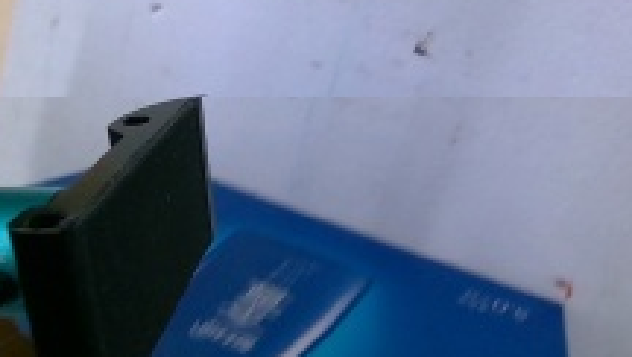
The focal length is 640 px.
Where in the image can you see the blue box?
[437,352]

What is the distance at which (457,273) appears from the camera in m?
0.339

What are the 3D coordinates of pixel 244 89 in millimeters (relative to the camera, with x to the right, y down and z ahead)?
(-39, -51, 362)

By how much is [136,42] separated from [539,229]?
250 mm

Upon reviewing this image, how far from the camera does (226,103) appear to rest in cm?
36.7

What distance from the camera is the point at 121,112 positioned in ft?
1.285

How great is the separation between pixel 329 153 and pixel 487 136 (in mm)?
87

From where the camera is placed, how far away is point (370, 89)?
0.337 m

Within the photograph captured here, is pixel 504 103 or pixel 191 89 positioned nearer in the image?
pixel 504 103

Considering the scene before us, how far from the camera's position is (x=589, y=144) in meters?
0.305

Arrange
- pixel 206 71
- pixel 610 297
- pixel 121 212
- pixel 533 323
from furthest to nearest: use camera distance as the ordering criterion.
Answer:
pixel 206 71 → pixel 610 297 → pixel 533 323 → pixel 121 212

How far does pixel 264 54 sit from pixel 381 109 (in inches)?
2.85

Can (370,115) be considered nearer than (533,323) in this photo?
No

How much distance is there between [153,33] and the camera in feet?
1.224

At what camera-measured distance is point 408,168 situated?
13.38 inches

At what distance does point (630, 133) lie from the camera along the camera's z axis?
0.973ft

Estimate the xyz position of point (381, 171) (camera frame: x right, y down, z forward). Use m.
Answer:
(0.036, -0.004, 0.345)

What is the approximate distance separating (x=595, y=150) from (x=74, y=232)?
11.25 inches
